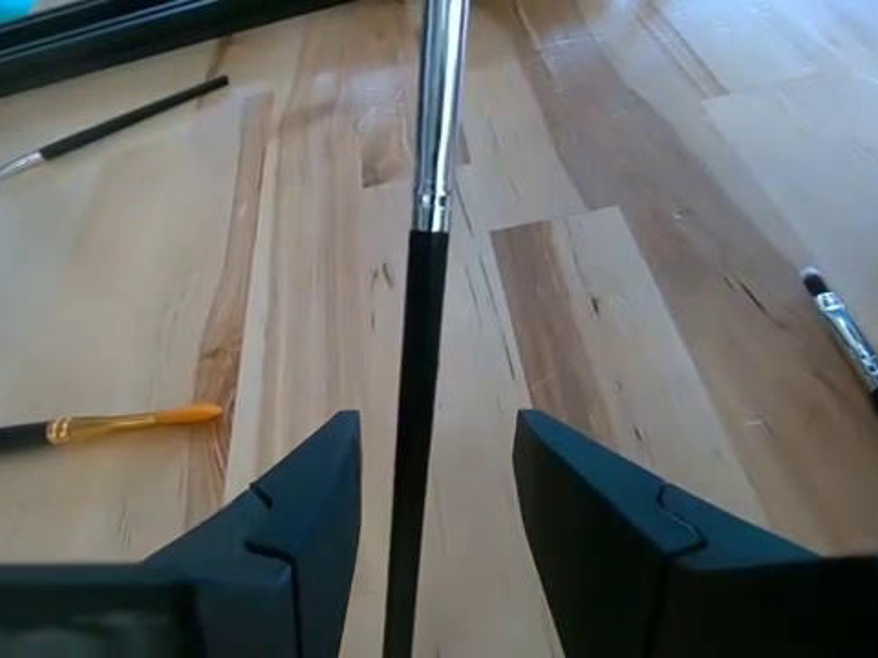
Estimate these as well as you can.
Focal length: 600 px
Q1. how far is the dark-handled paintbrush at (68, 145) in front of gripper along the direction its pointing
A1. 9.0 inches or so.

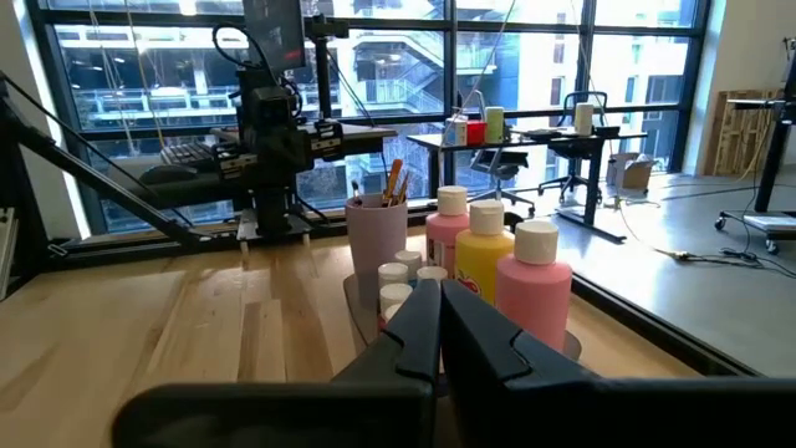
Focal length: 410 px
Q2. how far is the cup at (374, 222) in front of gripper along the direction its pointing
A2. 13.2 inches or so.

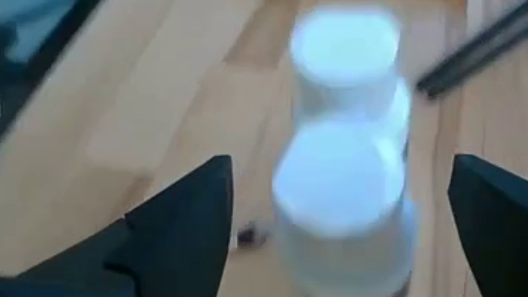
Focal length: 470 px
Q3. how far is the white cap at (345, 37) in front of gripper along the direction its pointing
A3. 0.7 inches or so.

